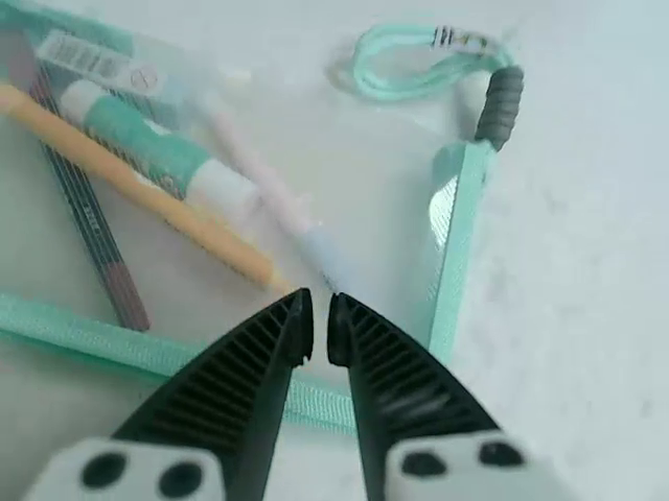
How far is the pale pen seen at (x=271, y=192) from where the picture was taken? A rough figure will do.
Approx. 21 cm
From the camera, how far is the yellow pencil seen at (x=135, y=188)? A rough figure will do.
Approx. 19 cm
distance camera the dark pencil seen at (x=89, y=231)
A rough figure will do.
Approx. 19 cm
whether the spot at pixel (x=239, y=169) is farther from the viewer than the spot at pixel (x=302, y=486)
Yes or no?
Yes
